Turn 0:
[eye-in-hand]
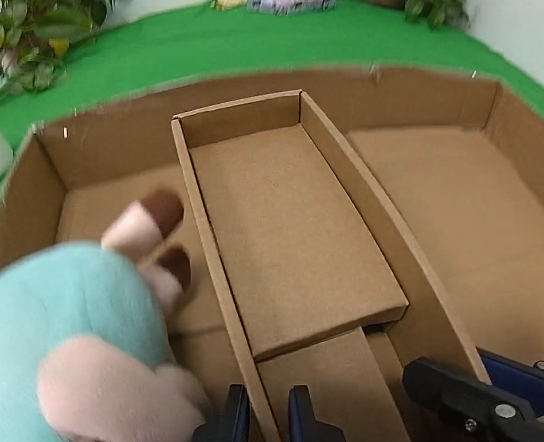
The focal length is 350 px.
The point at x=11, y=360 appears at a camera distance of 3.4 inches.
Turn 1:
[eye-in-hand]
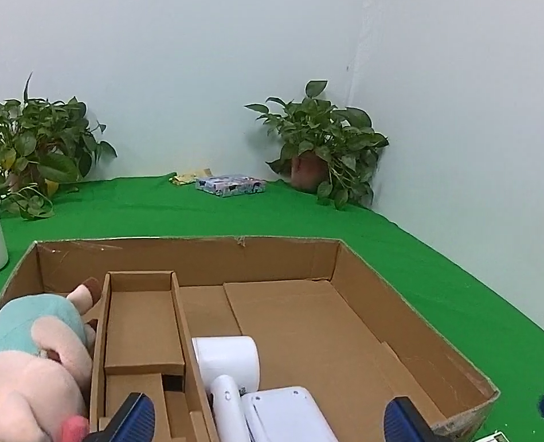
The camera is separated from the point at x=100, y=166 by 45.1 inches.
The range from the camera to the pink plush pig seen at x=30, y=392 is 6.3 inches.
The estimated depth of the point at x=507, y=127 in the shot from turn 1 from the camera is 25.8 inches.
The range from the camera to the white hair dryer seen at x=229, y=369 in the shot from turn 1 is 10.7 inches.
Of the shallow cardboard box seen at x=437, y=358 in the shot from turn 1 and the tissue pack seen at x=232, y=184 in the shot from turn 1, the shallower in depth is the shallow cardboard box.
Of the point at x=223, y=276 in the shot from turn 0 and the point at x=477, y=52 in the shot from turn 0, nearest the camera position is the point at x=223, y=276 in the shot from turn 0.
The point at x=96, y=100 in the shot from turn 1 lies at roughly 42.1 inches from the camera.
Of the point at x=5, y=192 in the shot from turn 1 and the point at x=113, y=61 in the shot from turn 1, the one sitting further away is the point at x=113, y=61 in the shot from turn 1.
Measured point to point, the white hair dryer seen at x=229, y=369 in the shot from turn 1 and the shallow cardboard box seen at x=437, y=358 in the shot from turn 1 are 8.7 inches apart.
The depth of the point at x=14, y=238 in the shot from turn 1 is 24.4 inches.
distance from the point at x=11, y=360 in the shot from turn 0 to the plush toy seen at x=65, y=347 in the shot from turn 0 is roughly 0.9 inches
